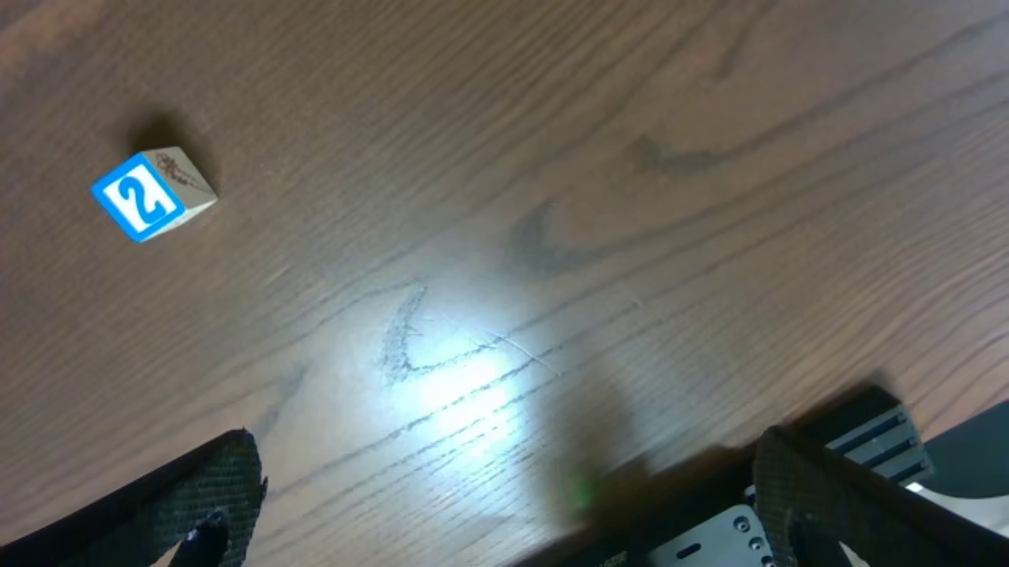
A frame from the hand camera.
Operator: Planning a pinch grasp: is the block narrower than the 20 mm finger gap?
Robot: No.
